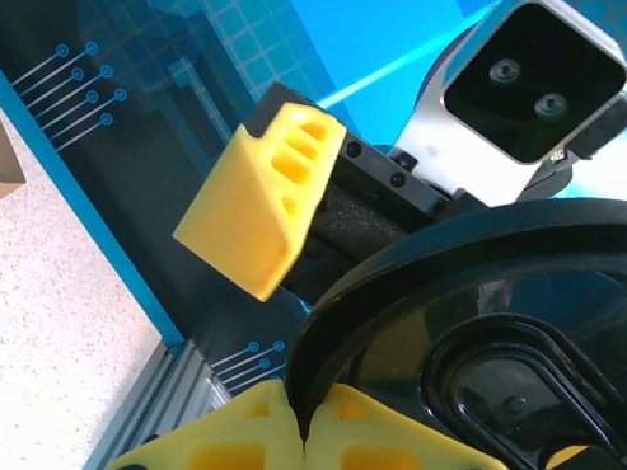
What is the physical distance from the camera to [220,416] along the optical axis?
0.076 metres

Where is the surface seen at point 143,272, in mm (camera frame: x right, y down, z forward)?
(-275, 61, 791)

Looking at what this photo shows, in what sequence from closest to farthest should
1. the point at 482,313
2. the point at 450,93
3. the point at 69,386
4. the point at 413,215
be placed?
the point at 482,313
the point at 450,93
the point at 413,215
the point at 69,386

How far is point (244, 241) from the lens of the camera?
106 mm

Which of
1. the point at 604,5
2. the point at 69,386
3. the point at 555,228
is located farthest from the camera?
the point at 604,5

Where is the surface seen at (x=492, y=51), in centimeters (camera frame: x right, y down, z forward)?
(5.5, -5.7, 15.3)

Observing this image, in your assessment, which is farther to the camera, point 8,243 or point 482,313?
point 8,243

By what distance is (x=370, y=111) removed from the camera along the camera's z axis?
0.698 metres

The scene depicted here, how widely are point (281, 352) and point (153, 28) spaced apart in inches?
21.06

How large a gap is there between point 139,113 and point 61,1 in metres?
0.181

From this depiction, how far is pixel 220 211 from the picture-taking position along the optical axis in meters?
0.113

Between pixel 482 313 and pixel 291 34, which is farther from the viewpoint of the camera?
pixel 291 34

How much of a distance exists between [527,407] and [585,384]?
1.1 centimetres

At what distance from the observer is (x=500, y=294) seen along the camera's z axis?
0.088m

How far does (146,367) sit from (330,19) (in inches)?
21.32

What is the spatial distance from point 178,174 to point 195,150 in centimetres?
4.6

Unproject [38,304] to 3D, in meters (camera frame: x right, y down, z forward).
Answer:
(-0.314, 0.079, 0.554)

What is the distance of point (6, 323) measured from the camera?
0.502m

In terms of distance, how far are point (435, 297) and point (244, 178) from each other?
0.057 metres

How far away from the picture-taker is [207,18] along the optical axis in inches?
26.40

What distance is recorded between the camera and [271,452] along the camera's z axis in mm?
66

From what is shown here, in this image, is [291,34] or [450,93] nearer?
[450,93]

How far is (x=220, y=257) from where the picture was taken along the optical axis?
11.0 centimetres
